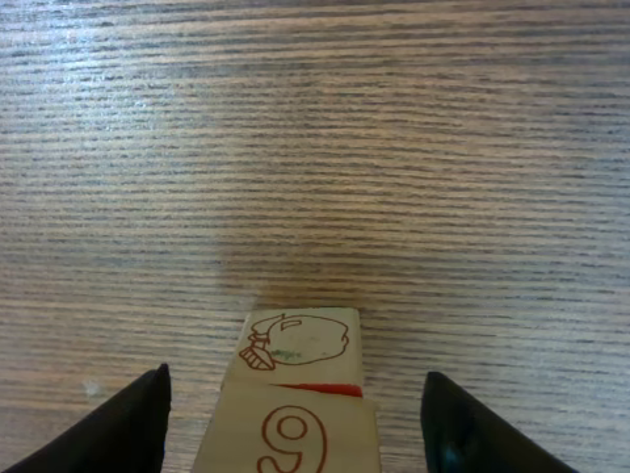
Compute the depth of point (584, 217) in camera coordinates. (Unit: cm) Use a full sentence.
Looking through the camera, point (584, 217) is about 10.1 cm away.
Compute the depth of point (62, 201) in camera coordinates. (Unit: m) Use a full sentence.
Point (62, 201) lies at roughly 0.107 m from the camera.
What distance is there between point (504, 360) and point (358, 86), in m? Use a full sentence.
As the crow flies, point (504, 360) to point (358, 86) is 0.081 m.
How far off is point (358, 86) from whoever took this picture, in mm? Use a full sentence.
The estimated depth of point (358, 86) from the camera is 93 mm.
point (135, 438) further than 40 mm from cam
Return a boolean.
True
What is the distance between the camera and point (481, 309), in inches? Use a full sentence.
Seen from the camera, point (481, 309) lies at a depth of 4.4 in.
